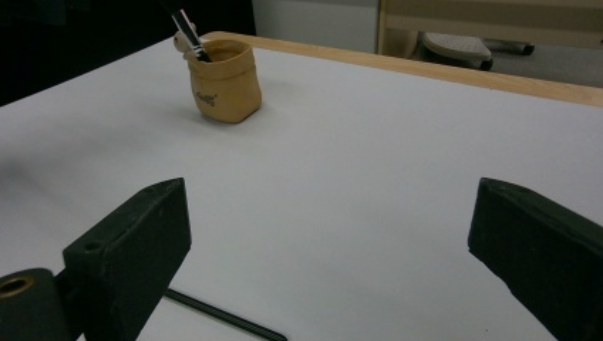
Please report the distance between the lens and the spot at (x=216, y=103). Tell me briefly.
Approximately 35.1 cm.
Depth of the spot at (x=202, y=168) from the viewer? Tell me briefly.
Estimated at 31.3 cm.
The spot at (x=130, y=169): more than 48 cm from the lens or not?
Nope
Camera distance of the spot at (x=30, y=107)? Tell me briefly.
45.6 cm or so.
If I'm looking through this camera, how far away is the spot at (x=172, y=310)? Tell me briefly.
Around 20.4 cm.
